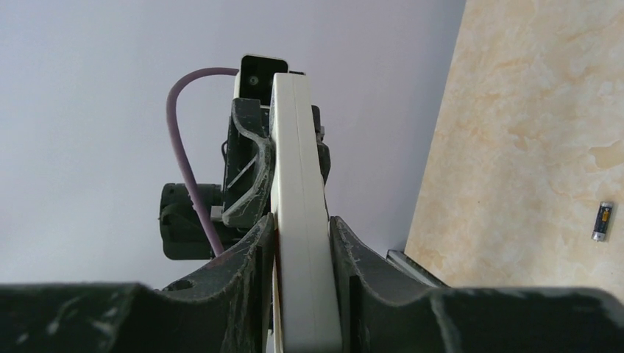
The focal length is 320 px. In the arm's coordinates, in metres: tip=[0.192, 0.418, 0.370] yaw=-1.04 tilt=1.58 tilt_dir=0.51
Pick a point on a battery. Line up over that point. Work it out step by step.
Battery: pixel (603, 221)
Going straight down, the gripper lands: right of the image
Gap right in the image ≈ -0.045 m
Gap up in the image ≈ 0.104 m
Image right, in the arm's axes = (cos(yaw), sin(yaw)) = (cos(-1.04), sin(-1.04)) = (0.506, -0.862)
Image up, in the arm's axes = (-sin(yaw), cos(yaw)) = (0.862, 0.506)
Move = gap right · image right + gap up · image up = -0.045 · (0.506, -0.862) + 0.104 · (0.862, 0.506) = (0.067, 0.091) m
New position = tip + move = (0.192, 0.418) + (0.067, 0.091) = (0.259, 0.509) m
Distance to move = √(0.067² + 0.091²) = 0.113 m
Already lined up (within 0.02 m)? 0.113 ≥ 0.02, so no
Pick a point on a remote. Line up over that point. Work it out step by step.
Remote: pixel (296, 169)
Going straight down, the gripper lands: right of the image
Gap right in the image ≈ 0.023 m, after correcting for the viewing angle (in raw pixels, the point is left of the landing spot)
Gap up in the image ≈ 0.010 m
Image right, in the arm's axes = (cos(yaw), sin(yaw)) = (cos(-1.04), sin(-1.04)) = (0.506, -0.862)
Image up, in the arm's axes = (-sin(yaw), cos(yaw)) = (0.862, 0.506)
Move = gap right · image right + gap up · image up = 0.023 · (0.506, -0.862) + 0.010 · (0.862, 0.506) = (0.020, -0.015) m
New position = tip + move = (0.192, 0.418) + (0.020, -0.015) = (0.212, 0.403) m
Distance to move = √(0.020² + (-0.015)²) = 0.025 m
Already lined up (within 0.02 m)? 0.025 ≥ 0.02, so no
